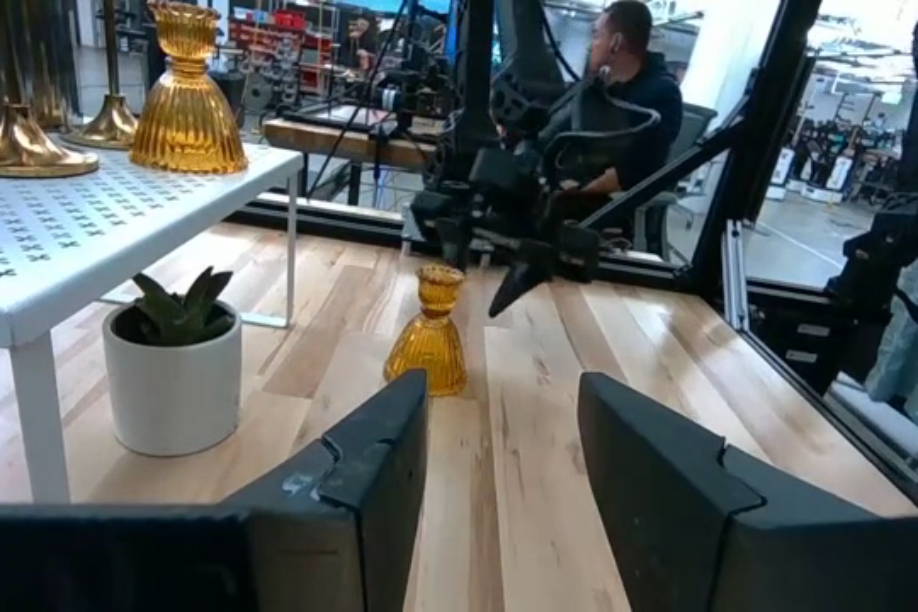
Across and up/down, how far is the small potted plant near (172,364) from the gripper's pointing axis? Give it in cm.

left 17.5, down 7.9

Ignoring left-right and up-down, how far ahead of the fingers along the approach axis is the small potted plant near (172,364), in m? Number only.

0.185

